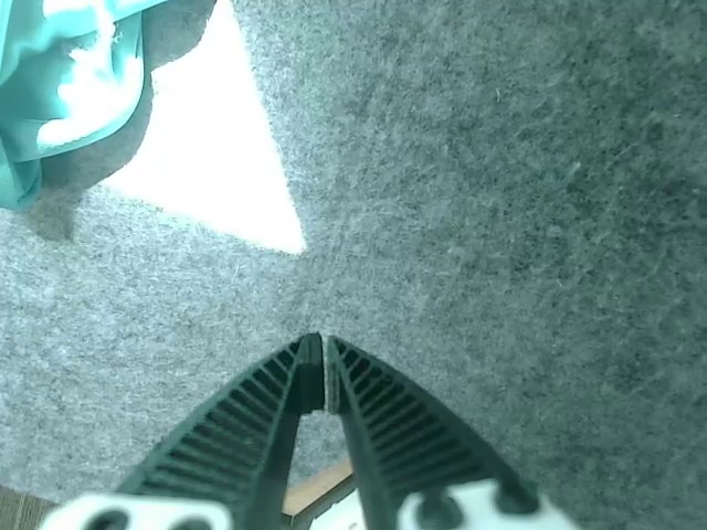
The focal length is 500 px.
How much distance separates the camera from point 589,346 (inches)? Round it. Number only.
9
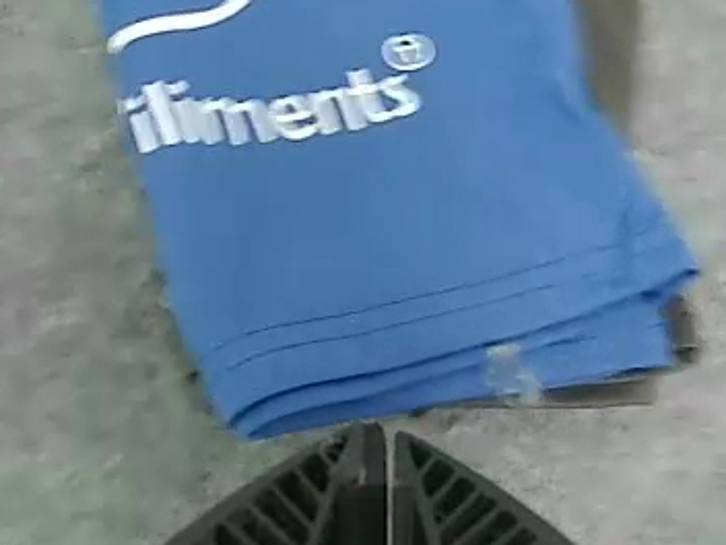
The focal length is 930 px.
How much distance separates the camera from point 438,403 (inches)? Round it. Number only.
10
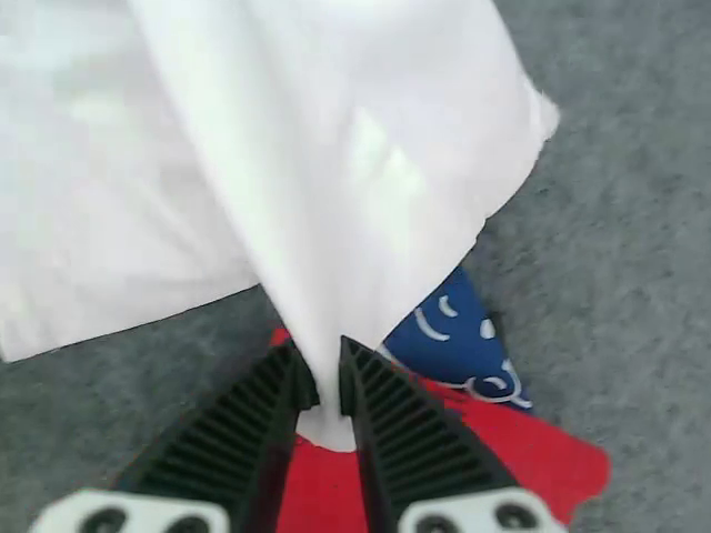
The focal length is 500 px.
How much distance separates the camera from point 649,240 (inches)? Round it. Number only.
12
